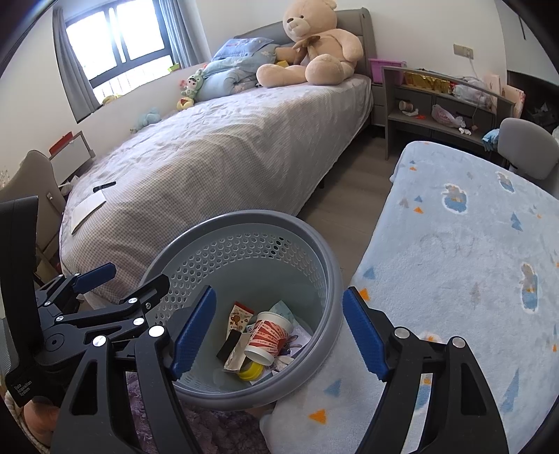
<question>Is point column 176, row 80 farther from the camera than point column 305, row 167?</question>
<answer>Yes</answer>
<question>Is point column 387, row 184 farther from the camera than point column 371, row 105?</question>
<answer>No</answer>
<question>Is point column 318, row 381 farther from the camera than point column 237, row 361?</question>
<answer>No</answer>
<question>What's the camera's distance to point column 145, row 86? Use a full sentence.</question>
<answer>In this image, the depth of point column 145, row 86 is roughly 1276 mm.</answer>
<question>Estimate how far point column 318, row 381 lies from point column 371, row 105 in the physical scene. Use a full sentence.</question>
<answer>Measured point to point, point column 371, row 105 and point column 318, row 381 are 1578 mm apart.</answer>
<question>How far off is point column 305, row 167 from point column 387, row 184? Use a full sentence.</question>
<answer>distance from point column 387, row 184 to point column 305, row 167 is roughly 515 mm</answer>
